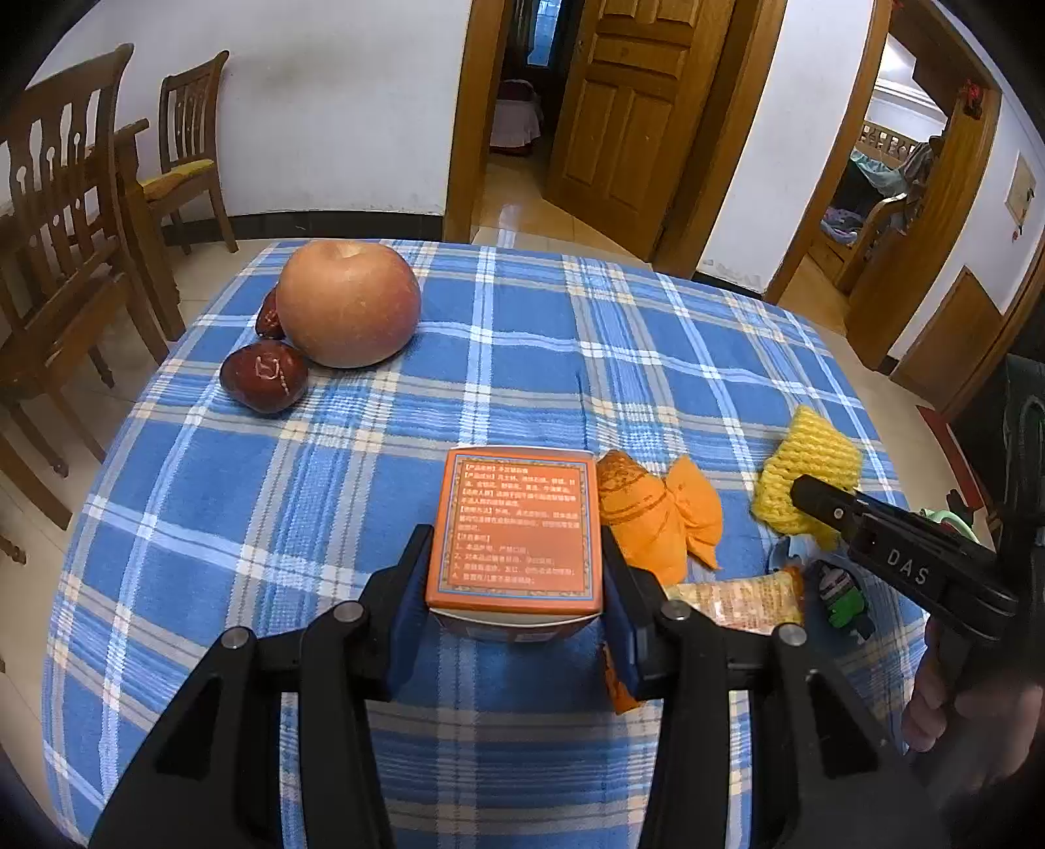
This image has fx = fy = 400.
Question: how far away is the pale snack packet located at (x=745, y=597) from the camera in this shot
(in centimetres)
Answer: 12.9

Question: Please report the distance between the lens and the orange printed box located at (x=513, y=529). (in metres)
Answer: 0.102

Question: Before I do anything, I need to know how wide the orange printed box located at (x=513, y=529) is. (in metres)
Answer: 0.043

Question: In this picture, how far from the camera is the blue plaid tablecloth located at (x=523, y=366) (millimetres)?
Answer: 220

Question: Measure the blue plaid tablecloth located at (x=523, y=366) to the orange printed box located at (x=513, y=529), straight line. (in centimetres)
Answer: 13.4

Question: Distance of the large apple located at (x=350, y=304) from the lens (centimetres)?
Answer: 16.5

